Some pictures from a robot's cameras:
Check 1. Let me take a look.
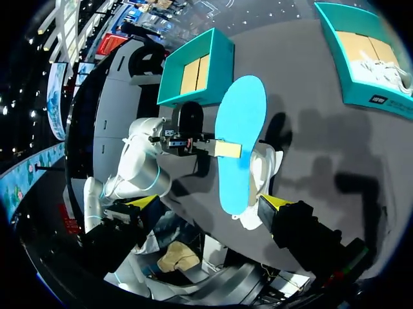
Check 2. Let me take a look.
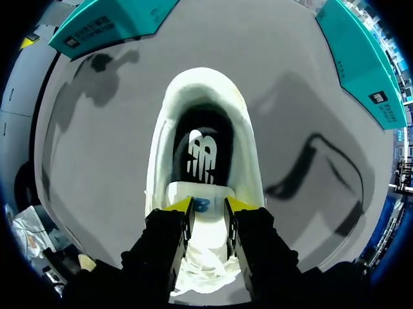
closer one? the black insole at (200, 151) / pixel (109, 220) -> the black insole at (200, 151)
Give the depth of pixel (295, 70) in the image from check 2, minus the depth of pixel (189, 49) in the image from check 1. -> -14.6 inches
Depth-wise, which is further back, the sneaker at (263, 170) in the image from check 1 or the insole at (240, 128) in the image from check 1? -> the sneaker
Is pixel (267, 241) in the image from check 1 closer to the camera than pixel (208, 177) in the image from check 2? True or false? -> false
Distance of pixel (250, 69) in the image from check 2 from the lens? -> 7.1 inches
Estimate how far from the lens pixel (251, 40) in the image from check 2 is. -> 7.1 inches
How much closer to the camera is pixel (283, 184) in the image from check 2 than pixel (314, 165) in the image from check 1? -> 4.9 inches
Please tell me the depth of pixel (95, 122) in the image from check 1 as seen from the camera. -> 67.0 inches
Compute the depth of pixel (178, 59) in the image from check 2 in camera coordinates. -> 7.2 inches
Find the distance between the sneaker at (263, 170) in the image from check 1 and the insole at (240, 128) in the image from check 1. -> 7.2 inches
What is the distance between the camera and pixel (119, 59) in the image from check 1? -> 68.3 inches
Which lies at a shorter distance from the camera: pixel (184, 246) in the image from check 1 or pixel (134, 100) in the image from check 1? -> pixel (184, 246) in the image from check 1
